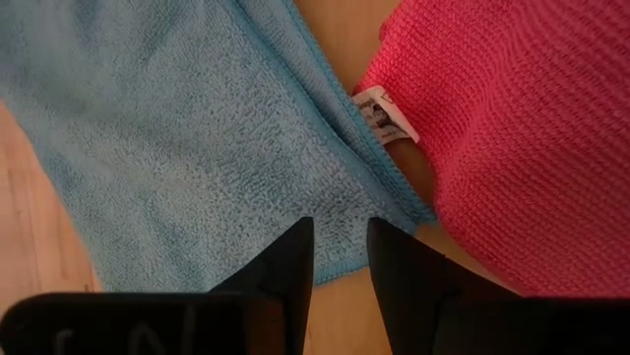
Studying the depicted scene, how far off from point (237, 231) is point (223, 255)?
1.8 centimetres

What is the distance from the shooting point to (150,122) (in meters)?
0.17

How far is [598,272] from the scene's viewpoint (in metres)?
0.09

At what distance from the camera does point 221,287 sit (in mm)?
63

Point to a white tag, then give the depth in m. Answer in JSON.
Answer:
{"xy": [387, 116], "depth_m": 0.121}

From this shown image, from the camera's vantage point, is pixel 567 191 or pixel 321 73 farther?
pixel 321 73

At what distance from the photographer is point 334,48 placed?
0.442 feet

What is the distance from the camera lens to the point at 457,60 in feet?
0.34

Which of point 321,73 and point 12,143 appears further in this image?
point 12,143

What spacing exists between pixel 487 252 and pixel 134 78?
7.52 inches

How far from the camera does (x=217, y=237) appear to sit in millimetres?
167

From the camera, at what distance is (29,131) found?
0.22 m

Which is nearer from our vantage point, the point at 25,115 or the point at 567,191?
the point at 567,191

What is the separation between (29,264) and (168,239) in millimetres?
168

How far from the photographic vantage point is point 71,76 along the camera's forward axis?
0.652ft

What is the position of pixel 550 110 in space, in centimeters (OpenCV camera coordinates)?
(5.8, -1.7, 7.9)

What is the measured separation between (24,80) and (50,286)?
155 millimetres

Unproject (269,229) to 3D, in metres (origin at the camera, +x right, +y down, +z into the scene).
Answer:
(-0.023, 0.024, 0.153)
